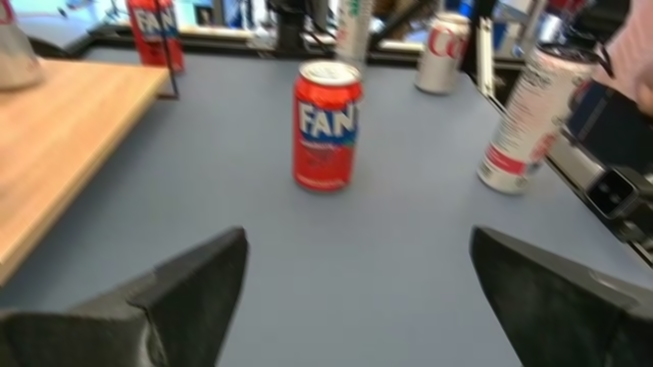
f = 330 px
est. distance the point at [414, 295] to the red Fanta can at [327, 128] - 172 millimeters.
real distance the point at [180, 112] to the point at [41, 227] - 286 millimeters.
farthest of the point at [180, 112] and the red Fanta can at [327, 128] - The point at [180, 112].
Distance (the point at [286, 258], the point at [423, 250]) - 136 millimeters.
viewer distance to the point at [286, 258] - 305 millimeters.
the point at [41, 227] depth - 244 millimeters.
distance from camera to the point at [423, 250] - 329 millimeters.
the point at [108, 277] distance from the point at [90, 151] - 127 millimeters.
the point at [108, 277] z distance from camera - 270 millimeters.
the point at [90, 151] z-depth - 313 millimeters.
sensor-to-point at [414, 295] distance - 289 millimeters.
